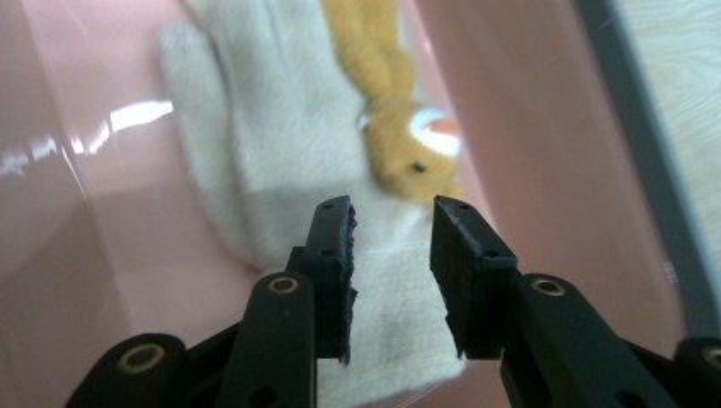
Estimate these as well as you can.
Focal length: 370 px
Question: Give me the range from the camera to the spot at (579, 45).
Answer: 13.7 cm.

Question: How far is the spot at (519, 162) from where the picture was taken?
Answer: 17.5 cm.

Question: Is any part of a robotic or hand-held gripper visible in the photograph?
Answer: Yes, two black gripper jaws are visible at the lower edge of the photograph.

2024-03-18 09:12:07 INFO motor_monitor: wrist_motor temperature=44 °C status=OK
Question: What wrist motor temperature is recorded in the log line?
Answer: The recorded wrist motor temperature is 44 °C.

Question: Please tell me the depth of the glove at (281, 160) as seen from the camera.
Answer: 11.9 cm.

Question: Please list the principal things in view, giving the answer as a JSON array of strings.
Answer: ["pale knitted glove", "orange-brown plush animal", "pink container", "black gripper jaws"]

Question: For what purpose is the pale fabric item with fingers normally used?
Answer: A glove is normally worn to cover and protect the hand.

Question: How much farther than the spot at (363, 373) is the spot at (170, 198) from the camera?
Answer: 4.4 cm.

